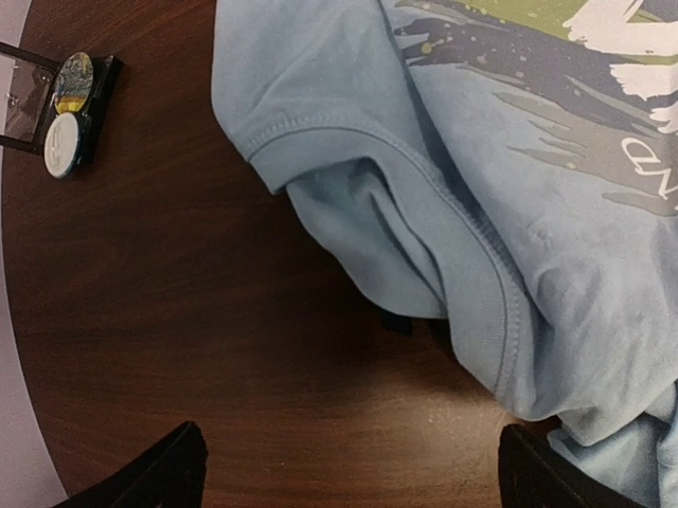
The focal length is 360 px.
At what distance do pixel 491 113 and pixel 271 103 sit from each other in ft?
0.267

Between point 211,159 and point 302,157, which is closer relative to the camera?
point 302,157

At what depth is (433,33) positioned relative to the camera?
0.124m

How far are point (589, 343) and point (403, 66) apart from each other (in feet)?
0.402

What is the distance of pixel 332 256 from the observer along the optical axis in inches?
5.86

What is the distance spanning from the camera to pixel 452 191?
0.384ft

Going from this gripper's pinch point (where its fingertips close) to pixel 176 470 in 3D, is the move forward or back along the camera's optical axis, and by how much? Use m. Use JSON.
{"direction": "back", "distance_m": 0.018}

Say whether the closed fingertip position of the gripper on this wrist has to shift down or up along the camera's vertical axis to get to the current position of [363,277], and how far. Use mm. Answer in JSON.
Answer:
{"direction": "up", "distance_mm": 48}

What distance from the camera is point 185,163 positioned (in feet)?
0.530

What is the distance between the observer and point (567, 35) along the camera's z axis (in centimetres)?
11.5

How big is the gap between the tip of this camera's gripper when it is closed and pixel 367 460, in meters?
0.070

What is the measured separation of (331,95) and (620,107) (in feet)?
0.401

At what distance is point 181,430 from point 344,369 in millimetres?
80

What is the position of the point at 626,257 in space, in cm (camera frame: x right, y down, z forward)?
(8.9, -0.2, 9.0)

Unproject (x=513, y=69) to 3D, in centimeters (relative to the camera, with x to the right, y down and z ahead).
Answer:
(6.6, -7.8, 11.7)

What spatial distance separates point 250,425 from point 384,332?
8.4 centimetres

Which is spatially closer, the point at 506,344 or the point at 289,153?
the point at 506,344

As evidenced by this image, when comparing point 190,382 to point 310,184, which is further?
point 190,382

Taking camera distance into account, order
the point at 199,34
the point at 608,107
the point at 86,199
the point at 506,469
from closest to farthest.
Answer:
1. the point at 506,469
2. the point at 608,107
3. the point at 199,34
4. the point at 86,199

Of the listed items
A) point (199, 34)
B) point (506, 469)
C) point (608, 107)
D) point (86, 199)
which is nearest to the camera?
point (506, 469)

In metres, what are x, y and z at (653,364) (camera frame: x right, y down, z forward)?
(0.097, 0.032, 0.081)

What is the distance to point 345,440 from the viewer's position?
152 millimetres

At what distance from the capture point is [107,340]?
0.179m

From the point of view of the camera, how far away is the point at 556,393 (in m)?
0.092

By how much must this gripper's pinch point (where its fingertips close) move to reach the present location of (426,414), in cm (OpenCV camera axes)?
(3.3, 1.3, 5.1)

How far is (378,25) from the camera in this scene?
0.132 m

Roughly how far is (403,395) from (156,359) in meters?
0.131
